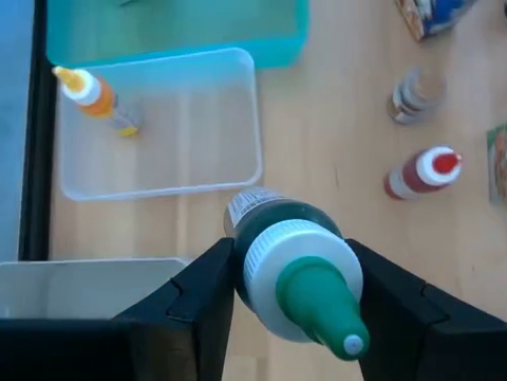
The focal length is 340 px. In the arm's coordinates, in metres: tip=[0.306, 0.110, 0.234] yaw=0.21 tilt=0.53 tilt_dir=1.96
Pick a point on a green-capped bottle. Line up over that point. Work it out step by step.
Green-capped bottle: pixel (298, 269)
Going straight down, the gripper lands at: (285, 253)
Error right in the picture: about 0.003 m
Error up in the picture: about -0.003 m
Picture right, in the arm's axes = (cos(yaw), sin(yaw)) = (cos(0.21), sin(0.21)) = (0.978, 0.208)
Picture up, in the arm's axes = (-sin(yaw), cos(yaw)) = (-0.208, 0.978)
Move = error right * picture right + error up * picture up = 0.003 * (0.978, 0.208) + (-0.003) * (-0.208, 0.978) = (0.004, -0.002) m
Target = tip + move = (0.306, 0.110) + (0.004, -0.002) = (0.310, 0.108) m
Length of the move = sqrt(0.004^2 + (-0.002)^2) = 0.004 m
Lined up before moving (within 0.02 m)? 0.004 < 0.02, so yes
